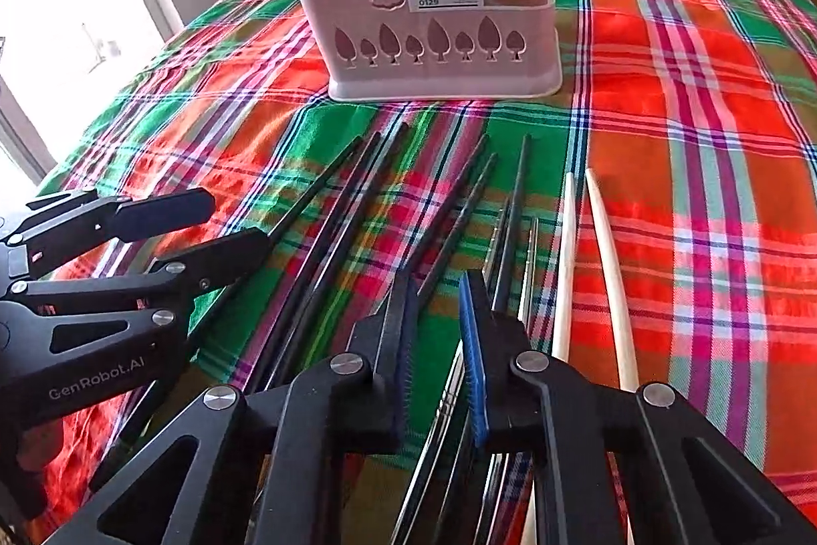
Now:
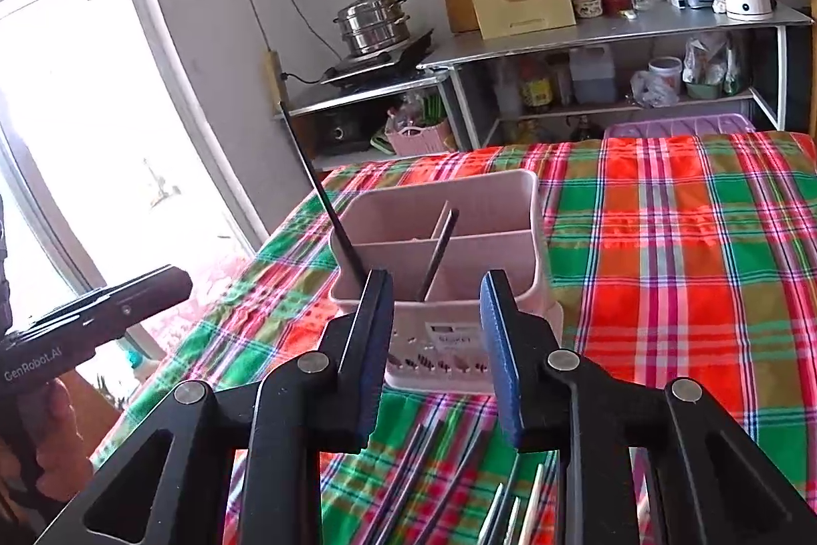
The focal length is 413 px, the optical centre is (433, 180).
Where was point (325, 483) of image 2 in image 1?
[235, 227]
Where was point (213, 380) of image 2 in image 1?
[117, 145]
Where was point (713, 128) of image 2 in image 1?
out of view
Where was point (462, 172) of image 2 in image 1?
out of view
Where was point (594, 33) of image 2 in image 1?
out of view
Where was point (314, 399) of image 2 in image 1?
on the gripper
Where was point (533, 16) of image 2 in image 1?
out of view
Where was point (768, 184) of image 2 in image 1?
out of view
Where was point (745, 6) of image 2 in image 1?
out of view
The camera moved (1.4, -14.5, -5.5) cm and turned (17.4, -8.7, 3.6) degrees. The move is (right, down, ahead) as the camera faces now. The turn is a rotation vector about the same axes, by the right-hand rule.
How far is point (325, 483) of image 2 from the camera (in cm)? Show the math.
Same point in image 1: (235, 227)
Lens distortion: too large to triangulate
Estimated depth ≈ 24.8 cm
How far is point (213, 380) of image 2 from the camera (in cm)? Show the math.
Same point in image 1: (117, 145)
Lens distortion: too large to triangulate
Estimated depth ≈ 37.0 cm
